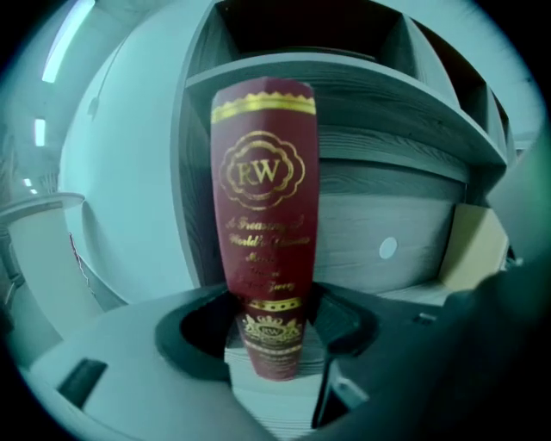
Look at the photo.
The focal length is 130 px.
Find the depth of the point at (362, 237). Measure in cm. Tell me briefly.
Answer: 22.6 centimetres.
How far are the point at (362, 237) and the point at (328, 192) from each other in cm? Tell me briefly.
Answer: About 11.5 centimetres.
For the point at (328, 192) and the point at (283, 315), which is farther from the camera? Tell me briefly.
Answer: The point at (328, 192) sits farther back.
Could you estimate how far the point at (303, 295) is from the camera in cm? Tell me briefly.
Answer: Maybe 7.1 centimetres.
Check if the point at (286, 131) is closer to camera than the point at (263, 321). Reply YES or NO.
Answer: YES
Estimate the distance that separates the point at (303, 295) and the point at (283, 315). Measure in cm. Tell me briefly.
Answer: Straight line: 1.7 centimetres.
